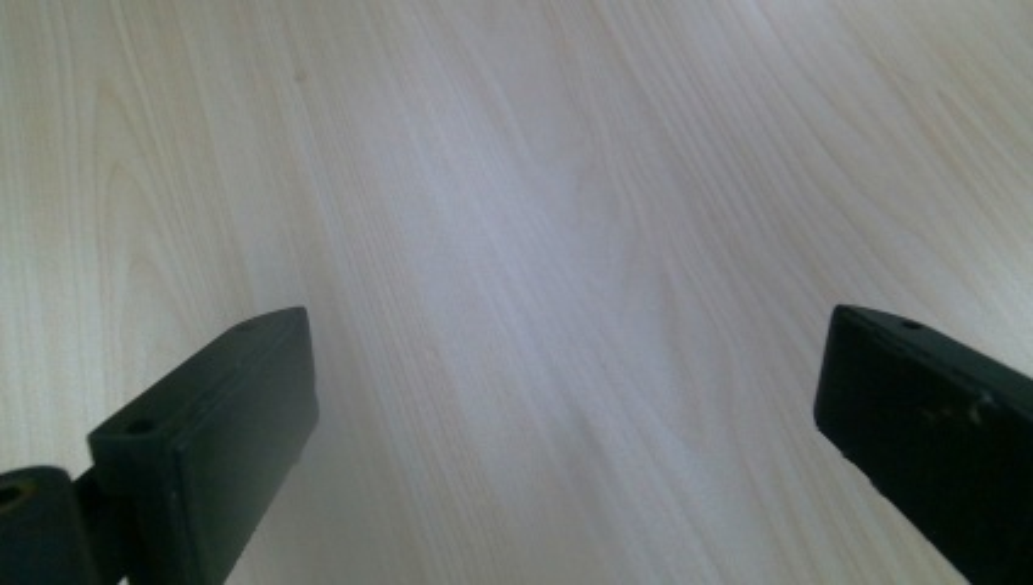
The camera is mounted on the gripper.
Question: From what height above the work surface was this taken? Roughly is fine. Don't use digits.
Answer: nineteen centimetres

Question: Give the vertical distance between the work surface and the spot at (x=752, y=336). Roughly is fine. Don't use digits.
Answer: zero centimetres

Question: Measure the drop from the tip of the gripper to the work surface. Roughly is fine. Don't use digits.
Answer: eight centimetres

